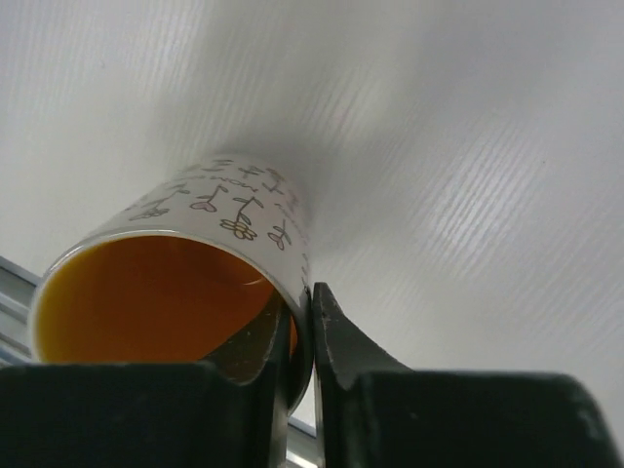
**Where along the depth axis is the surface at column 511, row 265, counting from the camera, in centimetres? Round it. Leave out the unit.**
21

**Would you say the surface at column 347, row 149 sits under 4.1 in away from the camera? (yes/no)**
No.

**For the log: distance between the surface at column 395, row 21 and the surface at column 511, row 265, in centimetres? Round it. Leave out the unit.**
14

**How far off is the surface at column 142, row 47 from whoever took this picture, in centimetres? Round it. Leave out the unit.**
21

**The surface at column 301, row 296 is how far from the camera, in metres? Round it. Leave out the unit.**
0.12

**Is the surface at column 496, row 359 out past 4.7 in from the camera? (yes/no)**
Yes.

